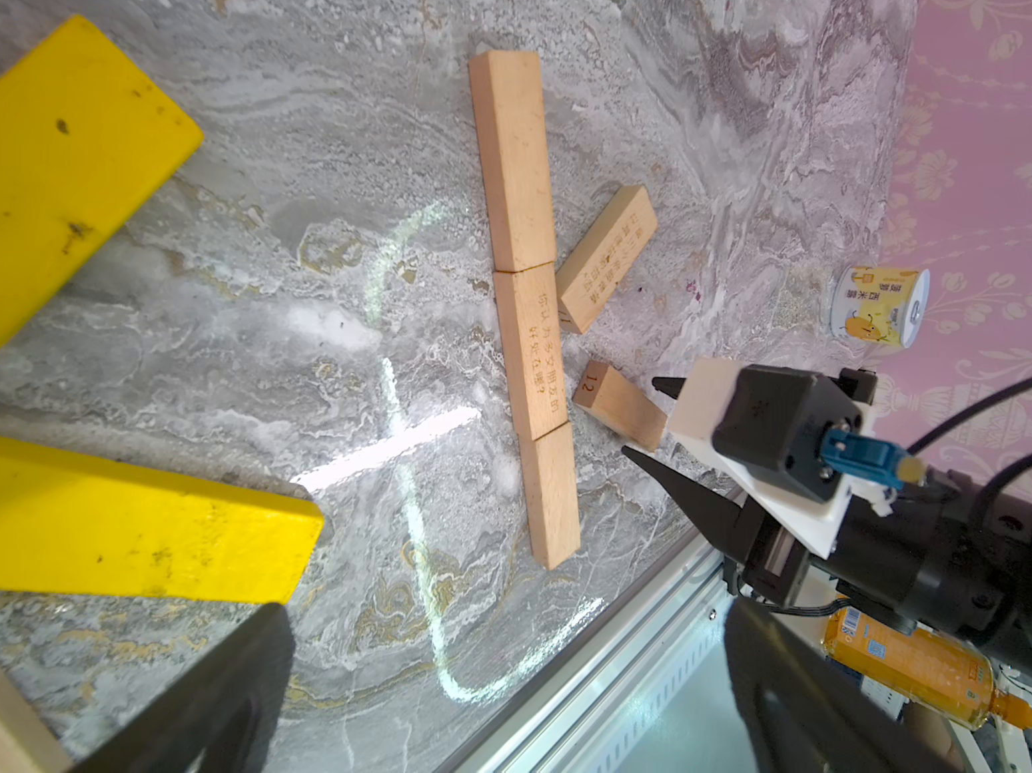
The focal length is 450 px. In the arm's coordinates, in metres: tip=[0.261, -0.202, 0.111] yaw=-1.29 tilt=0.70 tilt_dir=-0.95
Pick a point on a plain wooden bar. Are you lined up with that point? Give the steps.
Plain wooden bar: pixel (503, 75)
Where the gripper would land if it went straight down: (345, 454)
Offset right in the picture ≈ 0.064 m
Offset up in the picture ≈ 0.128 m
Picture right, in the arm's axes = (cos(yaw), sin(yaw)) = (cos(-1.29), sin(-1.29)) = (0.277, -0.961)
Picture up, in the arm's axes = (-sin(yaw), cos(yaw)) = (0.961, 0.277)
Move = offset right × picture right + offset up × picture up = 0.064 × (0.277, -0.961) + 0.128 × (0.961, 0.277) = (0.141, -0.026) m
Goal = tip + move = (0.261, -0.202) + (0.141, -0.026) = (0.402, -0.228) m
Distance to move = √(0.141² + (-0.026)²) = 0.143 m
Lined up (within 0.02 m)? 0.143 ≥ 0.02, so no
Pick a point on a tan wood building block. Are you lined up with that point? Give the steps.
Tan wood building block: pixel (618, 236)
Where the gripper would land if it went straight down: (345, 454)
Offset right in the picture ≈ 0.136 m
Offset up in the picture ≈ 0.075 m
Picture right, in the arm's axes = (cos(yaw), sin(yaw)) = (cos(-1.29), sin(-1.29)) = (0.277, -0.961)
Picture up, in the arm's axes = (-sin(yaw), cos(yaw)) = (0.961, 0.277)
Move = offset right × picture right + offset up × picture up = 0.136 × (0.277, -0.961) + 0.075 × (0.961, 0.277) = (0.110, -0.110) m
Goal = tip + move = (0.261, -0.202) + (0.110, -0.110) = (0.371, -0.312) m
Distance to move = √(0.110² + (-0.110)²) = 0.156 m
Lined up (within 0.02 m)? 0.156 ≥ 0.02, so no
